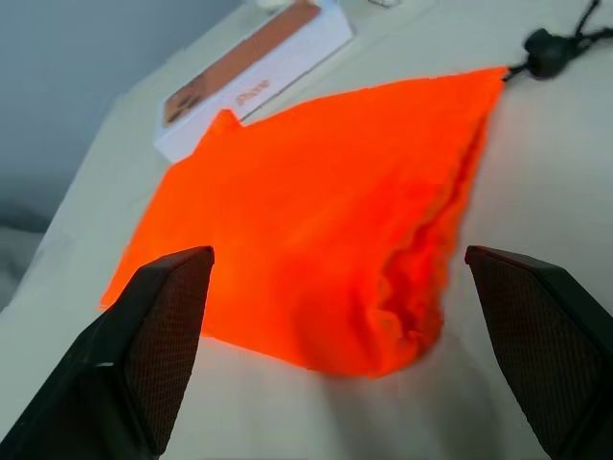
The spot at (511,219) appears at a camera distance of 12.5 cm.
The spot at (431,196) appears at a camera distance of 13.3 cm.
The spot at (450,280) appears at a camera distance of 12.3 cm.
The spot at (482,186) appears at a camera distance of 14.0 cm.
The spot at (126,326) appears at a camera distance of 6.3 cm.
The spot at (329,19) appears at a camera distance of 28.1 cm.
